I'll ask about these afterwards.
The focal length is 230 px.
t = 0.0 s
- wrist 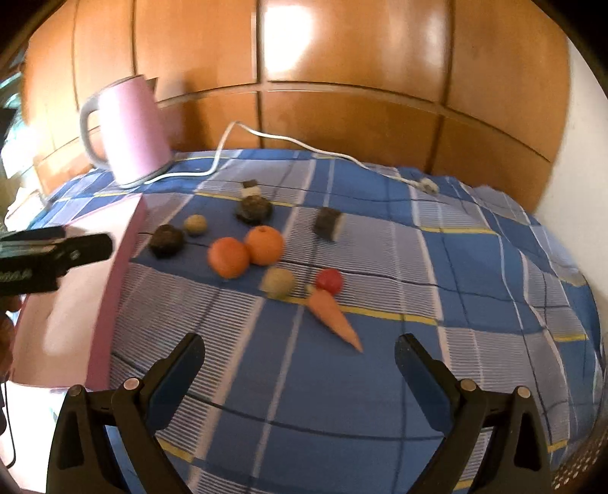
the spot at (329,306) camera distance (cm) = 18
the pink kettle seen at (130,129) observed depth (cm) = 31
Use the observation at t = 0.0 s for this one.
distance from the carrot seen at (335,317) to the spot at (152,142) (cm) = 47
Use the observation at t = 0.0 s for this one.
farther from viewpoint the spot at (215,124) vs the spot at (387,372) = spot at (215,124)
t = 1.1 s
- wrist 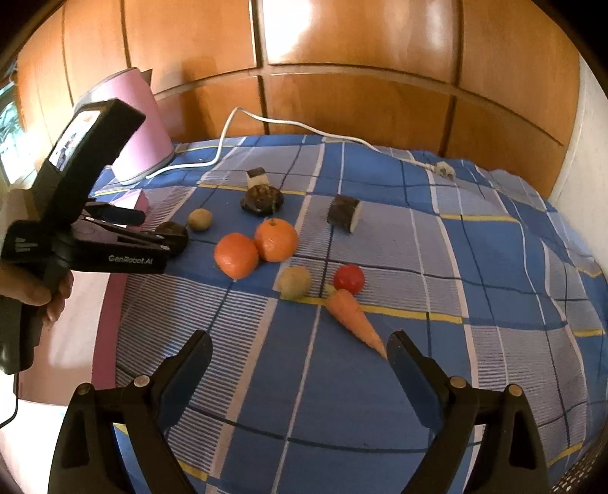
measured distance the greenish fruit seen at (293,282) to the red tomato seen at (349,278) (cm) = 4
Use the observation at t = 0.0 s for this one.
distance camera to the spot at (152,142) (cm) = 36
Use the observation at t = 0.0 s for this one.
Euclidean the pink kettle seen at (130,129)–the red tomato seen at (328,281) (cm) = 47
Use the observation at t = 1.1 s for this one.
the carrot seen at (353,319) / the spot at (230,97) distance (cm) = 51
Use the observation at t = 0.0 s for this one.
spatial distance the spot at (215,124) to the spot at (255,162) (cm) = 18
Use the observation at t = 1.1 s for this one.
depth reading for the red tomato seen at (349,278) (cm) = 18
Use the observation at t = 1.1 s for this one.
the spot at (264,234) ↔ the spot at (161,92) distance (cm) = 56
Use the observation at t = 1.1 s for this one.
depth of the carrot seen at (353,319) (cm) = 16
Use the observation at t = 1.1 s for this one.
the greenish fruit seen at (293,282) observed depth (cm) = 18
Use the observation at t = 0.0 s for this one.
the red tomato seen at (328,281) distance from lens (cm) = 20
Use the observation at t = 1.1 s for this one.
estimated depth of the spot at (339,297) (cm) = 17
